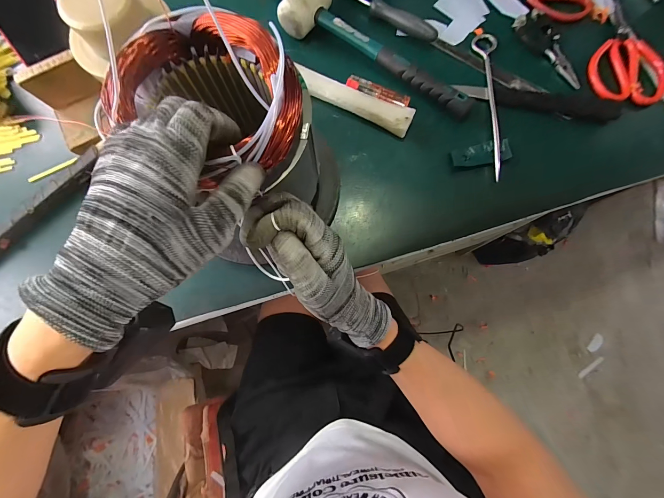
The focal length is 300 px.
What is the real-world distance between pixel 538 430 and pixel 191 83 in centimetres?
132.2

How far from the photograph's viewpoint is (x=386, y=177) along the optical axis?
0.388m

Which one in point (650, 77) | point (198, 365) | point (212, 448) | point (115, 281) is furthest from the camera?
point (198, 365)

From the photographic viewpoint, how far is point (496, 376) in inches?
38.92

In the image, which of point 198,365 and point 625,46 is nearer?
point 625,46

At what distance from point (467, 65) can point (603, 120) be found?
0.597 feet

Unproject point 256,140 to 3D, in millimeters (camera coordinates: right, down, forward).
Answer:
(-51, -73, 201)

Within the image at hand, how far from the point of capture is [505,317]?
105.2 centimetres

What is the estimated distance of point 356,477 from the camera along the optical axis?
0.248 meters

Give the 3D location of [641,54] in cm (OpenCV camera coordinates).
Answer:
(39.6, -24.9, 38.2)

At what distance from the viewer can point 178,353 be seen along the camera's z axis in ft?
3.194

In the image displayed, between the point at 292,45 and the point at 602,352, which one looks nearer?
the point at 292,45

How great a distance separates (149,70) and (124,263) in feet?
0.564

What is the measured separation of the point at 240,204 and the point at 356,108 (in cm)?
26.7

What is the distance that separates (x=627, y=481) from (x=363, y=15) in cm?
163.4

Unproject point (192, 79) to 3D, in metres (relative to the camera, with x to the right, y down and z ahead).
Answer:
(-0.122, -0.148, 0.260)

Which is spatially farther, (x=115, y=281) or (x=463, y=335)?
(x=463, y=335)

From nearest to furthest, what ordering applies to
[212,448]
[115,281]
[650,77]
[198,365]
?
[115,281] < [650,77] < [212,448] < [198,365]

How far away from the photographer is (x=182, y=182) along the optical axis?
163 mm

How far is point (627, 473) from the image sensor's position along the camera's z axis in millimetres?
1035

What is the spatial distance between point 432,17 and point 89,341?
0.526 m

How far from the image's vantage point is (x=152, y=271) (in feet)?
0.523

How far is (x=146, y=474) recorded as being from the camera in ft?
2.550
